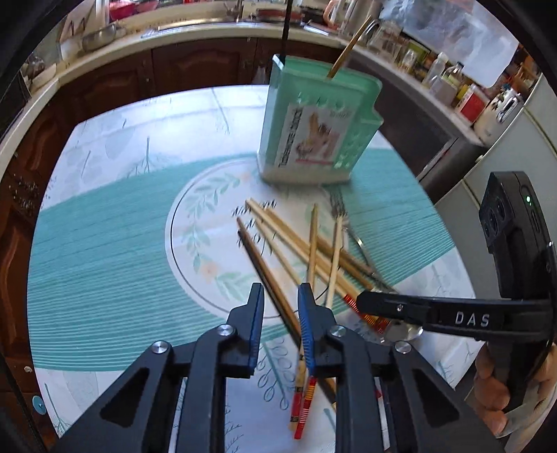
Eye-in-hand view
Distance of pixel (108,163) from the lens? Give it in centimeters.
22.3 centimeters

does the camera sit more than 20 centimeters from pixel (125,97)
Yes

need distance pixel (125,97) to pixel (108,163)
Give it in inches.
19.1 inches

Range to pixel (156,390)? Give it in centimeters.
4.6 centimeters

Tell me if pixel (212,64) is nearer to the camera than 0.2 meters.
No

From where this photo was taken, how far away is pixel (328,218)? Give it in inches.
9.5 inches

